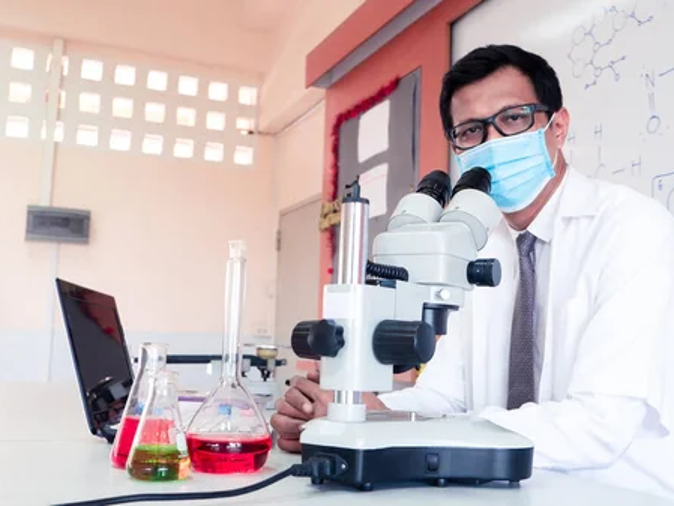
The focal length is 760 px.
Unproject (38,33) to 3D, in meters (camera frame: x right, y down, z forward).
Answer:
(-1.97, -1.45, 4.99)

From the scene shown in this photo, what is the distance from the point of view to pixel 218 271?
210 inches

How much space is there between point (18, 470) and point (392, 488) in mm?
481

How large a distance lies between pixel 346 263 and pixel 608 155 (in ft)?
4.79

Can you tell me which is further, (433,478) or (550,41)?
(550,41)

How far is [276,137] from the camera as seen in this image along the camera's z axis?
18.3 feet

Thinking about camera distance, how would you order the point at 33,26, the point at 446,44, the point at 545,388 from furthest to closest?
1. the point at 33,26
2. the point at 446,44
3. the point at 545,388

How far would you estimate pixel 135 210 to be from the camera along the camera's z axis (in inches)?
204

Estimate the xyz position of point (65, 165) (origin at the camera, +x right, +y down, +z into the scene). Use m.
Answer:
(-1.82, -0.58, 5.05)

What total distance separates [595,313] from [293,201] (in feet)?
12.9

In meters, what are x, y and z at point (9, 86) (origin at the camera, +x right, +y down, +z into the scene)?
(-2.14, -1.09, 4.94)

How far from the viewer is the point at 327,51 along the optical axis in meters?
3.78

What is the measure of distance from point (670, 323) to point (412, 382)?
5.47 ft

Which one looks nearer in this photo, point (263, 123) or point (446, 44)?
point (446, 44)

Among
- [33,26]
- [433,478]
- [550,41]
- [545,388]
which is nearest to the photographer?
[433,478]

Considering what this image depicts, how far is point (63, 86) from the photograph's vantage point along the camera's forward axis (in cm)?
504

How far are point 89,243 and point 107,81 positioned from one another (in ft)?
3.62

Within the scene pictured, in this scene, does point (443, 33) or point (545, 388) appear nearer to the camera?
point (545, 388)

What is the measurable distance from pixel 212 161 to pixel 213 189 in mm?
202

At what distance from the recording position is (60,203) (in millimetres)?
4991

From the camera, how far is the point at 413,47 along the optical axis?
313 centimetres

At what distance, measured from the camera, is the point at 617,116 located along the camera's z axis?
207cm

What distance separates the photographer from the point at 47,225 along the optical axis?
4.87m
